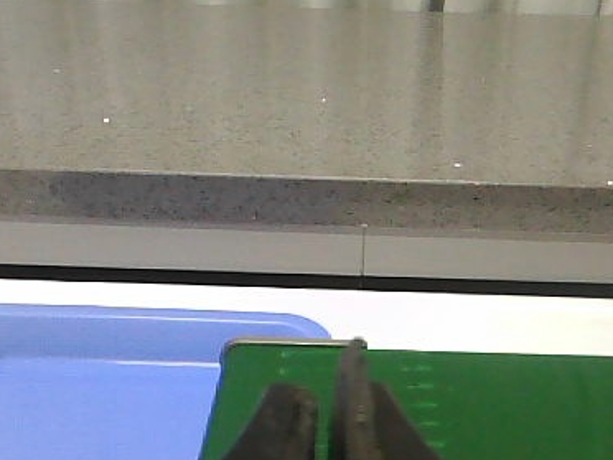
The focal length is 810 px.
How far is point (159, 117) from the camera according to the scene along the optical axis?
2.338ft

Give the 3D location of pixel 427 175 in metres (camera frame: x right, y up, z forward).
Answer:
(0.091, 0.041, 0.604)

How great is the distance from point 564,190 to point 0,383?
408 millimetres

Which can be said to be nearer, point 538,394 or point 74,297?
point 538,394

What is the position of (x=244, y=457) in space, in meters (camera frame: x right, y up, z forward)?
(-0.007, -0.025, 0.089)

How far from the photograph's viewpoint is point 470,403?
15.76 inches

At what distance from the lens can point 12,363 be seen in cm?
53.9

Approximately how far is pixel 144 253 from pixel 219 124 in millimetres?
138

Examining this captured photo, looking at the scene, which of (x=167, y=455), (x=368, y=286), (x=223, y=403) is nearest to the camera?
(x=223, y=403)

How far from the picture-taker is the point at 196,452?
46.1cm

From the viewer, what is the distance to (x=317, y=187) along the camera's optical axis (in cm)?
59.9

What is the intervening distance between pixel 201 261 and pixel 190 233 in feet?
0.086

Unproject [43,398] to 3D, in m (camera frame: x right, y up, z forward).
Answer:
(-0.163, -0.104, 0.506)

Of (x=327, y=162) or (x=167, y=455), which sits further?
(x=327, y=162)

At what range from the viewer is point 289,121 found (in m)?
0.715

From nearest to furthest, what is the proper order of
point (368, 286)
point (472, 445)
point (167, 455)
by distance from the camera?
point (472, 445), point (167, 455), point (368, 286)

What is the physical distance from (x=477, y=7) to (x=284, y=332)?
2.579 feet

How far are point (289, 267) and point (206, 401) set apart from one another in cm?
16.1

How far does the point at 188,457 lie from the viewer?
45.7 cm

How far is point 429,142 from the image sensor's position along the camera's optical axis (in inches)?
26.31

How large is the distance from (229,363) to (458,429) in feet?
0.408

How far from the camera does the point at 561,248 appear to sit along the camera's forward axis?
609 millimetres

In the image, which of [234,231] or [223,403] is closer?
[223,403]
